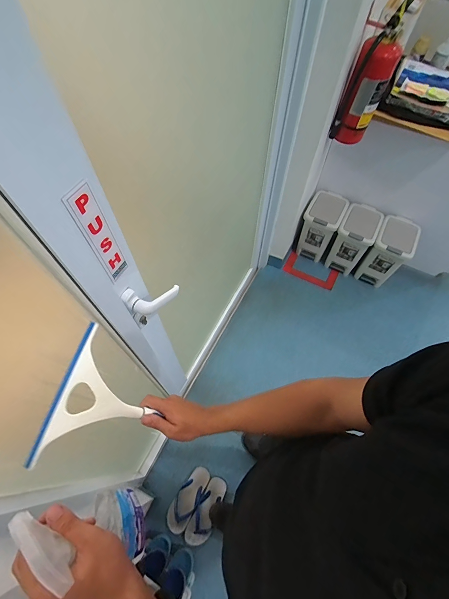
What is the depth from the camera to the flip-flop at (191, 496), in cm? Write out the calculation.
Opposite edges: (203, 467), (170, 531)
Real span parallel to the image plane ≈ 30.3 cm
Span in the image = √((203 - 170)² + (531 - 467)²) = 72 px
Focal length ≈ 300 px
Depth = focal length · real span / span in the image = 300 · 30.3 / 72 = 126.2 cm
